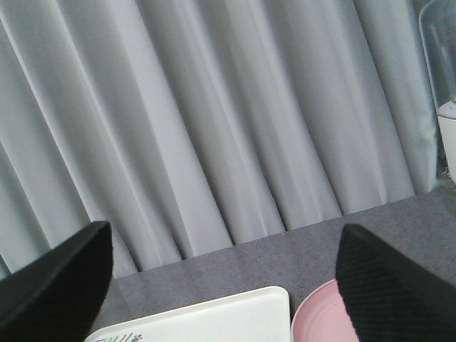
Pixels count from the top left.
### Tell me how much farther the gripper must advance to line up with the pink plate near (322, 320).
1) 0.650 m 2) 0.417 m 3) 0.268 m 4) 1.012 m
3

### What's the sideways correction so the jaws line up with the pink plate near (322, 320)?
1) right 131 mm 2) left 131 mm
1

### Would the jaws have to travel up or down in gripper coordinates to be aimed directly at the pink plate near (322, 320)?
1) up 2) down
2

